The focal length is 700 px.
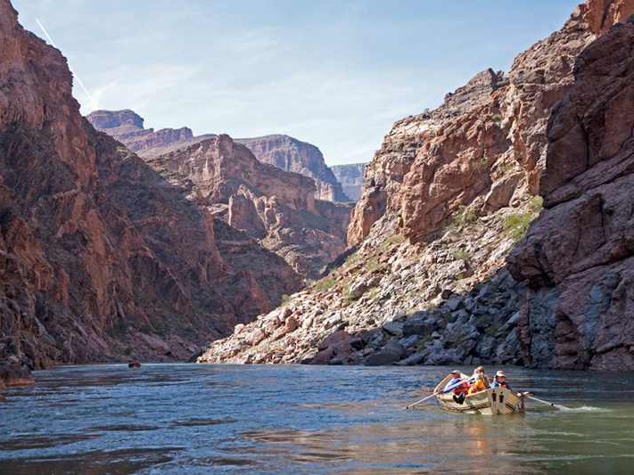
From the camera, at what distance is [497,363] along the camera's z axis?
1719 inches

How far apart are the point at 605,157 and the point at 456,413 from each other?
2327cm

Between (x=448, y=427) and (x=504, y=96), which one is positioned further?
(x=504, y=96)

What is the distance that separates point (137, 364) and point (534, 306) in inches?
1770

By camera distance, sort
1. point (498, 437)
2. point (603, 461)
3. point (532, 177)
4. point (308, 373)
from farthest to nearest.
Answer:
point (532, 177)
point (308, 373)
point (498, 437)
point (603, 461)

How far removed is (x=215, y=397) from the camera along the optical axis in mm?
30464

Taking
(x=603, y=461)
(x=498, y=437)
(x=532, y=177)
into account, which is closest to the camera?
(x=603, y=461)

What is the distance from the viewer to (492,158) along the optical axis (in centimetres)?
6816

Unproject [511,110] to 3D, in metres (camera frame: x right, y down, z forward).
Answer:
(18.49, -12.13, 66.49)

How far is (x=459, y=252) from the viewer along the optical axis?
2474 inches

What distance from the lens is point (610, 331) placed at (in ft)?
108

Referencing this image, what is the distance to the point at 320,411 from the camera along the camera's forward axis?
24146 mm

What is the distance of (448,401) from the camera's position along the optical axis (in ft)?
76.5

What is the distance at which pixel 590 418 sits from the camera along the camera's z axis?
1981cm

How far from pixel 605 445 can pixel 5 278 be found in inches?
2237

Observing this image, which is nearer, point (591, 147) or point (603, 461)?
point (603, 461)

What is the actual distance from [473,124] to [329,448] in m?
60.4

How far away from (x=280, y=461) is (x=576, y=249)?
2875cm

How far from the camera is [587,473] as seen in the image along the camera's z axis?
12611mm

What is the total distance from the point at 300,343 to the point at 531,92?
31.6 meters

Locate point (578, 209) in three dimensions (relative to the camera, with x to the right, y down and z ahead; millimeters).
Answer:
(14489, -1533, 38831)

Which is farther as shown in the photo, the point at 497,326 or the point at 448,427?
the point at 497,326

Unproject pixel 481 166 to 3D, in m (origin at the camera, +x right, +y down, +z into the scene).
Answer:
(16.13, -7.02, 68.71)
